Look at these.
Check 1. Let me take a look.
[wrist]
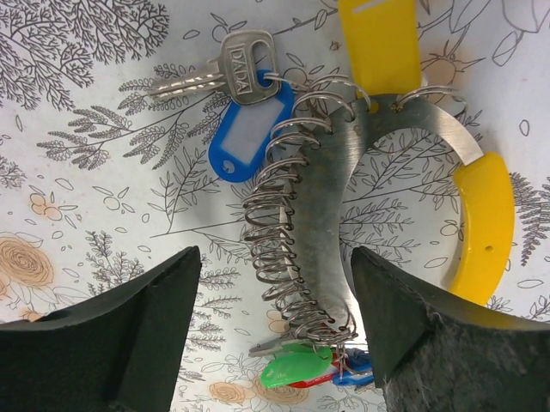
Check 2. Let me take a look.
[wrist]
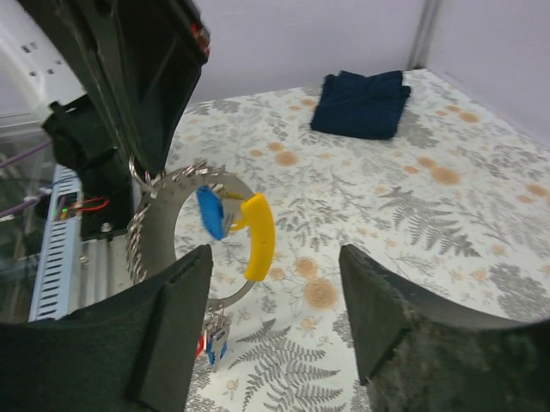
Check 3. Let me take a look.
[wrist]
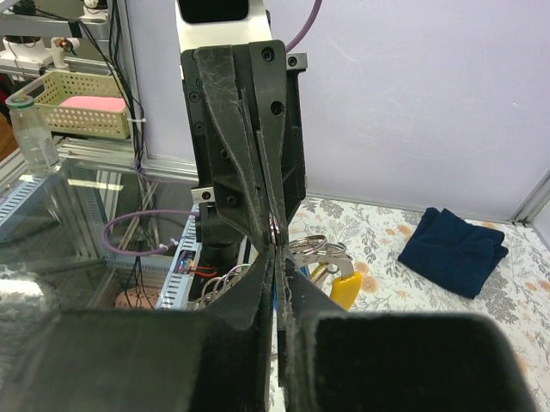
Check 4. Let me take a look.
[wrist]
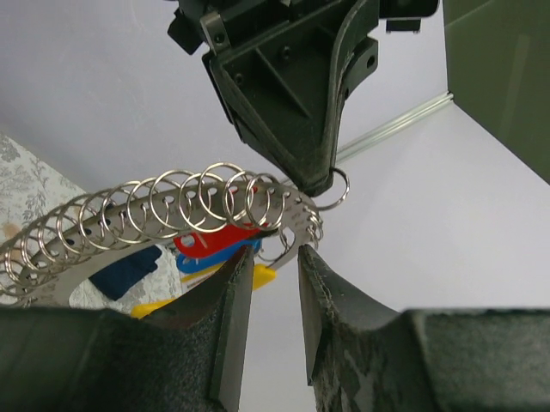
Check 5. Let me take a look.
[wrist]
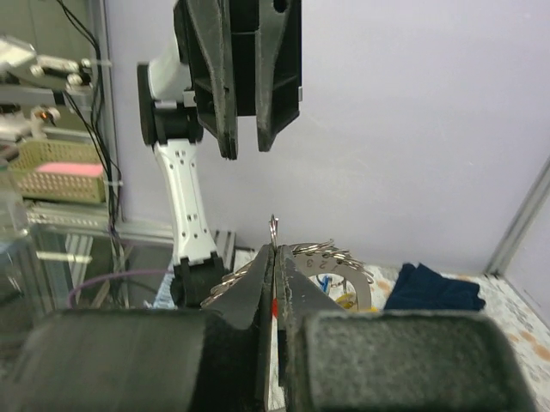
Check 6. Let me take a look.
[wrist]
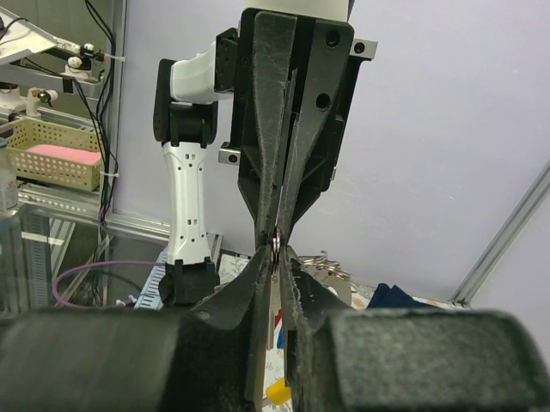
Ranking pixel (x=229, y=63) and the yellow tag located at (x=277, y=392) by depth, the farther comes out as the yellow tag located at (x=277, y=392).
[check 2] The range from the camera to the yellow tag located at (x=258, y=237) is 0.220 metres.
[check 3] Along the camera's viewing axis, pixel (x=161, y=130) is 0.808 metres out.
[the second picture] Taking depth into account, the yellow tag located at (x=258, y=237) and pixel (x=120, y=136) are 0.100 metres apart.
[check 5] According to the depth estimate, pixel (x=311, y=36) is 0.657 metres from the camera.
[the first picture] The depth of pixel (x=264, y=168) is 0.136 metres.
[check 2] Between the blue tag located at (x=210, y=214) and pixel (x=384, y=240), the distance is 0.309 metres.
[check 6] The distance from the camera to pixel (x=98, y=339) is 0.033 metres.
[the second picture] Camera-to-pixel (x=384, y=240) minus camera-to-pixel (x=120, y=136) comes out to 0.284 metres.
